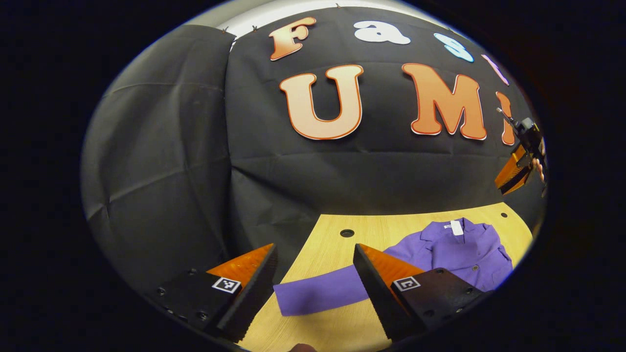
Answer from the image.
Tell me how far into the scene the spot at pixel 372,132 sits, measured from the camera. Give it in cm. 50.9
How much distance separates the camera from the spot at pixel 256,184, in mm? 739
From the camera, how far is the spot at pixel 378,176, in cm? 58.9
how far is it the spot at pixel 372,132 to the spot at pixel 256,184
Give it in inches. 23.2
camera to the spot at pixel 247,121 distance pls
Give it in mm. 619
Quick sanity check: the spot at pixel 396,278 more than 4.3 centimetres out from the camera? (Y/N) Y
